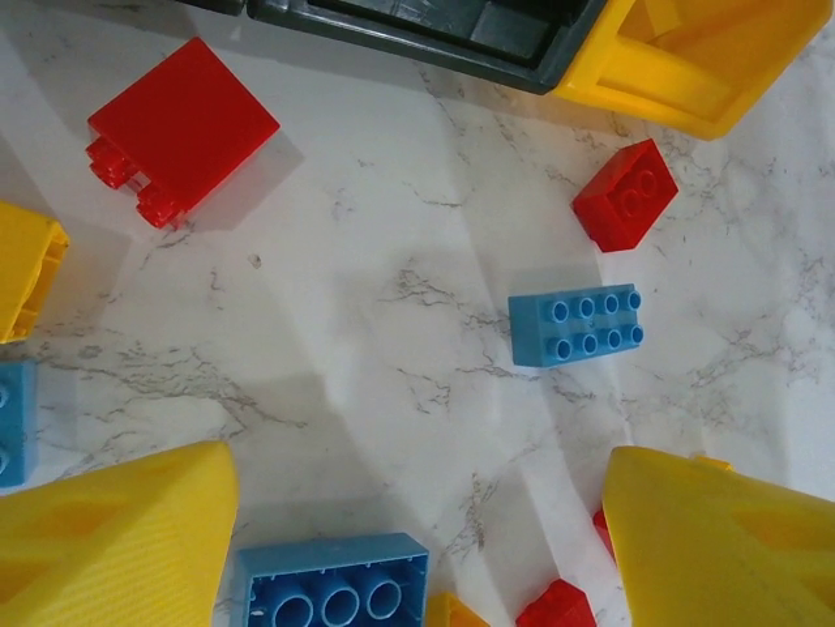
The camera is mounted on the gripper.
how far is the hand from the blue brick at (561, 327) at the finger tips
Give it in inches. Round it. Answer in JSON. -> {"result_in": 6}
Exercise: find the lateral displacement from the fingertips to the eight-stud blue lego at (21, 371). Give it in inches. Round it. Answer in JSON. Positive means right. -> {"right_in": -4}
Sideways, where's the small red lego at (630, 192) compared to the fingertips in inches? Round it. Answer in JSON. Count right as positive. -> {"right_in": 4}
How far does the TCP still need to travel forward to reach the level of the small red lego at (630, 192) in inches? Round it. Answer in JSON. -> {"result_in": 7}
